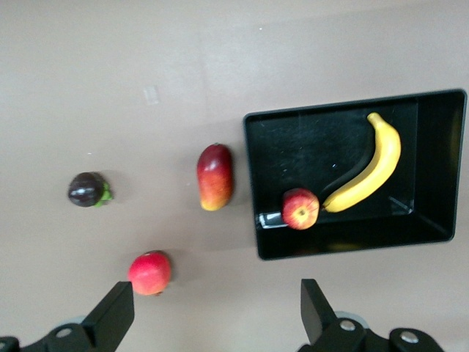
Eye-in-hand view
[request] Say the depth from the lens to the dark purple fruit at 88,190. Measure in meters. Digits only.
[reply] 0.492
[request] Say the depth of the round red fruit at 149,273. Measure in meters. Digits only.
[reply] 0.523
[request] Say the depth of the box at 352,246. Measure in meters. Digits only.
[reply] 0.475
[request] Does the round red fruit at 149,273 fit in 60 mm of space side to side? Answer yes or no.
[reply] No.
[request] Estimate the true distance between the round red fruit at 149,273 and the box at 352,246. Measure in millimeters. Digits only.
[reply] 365
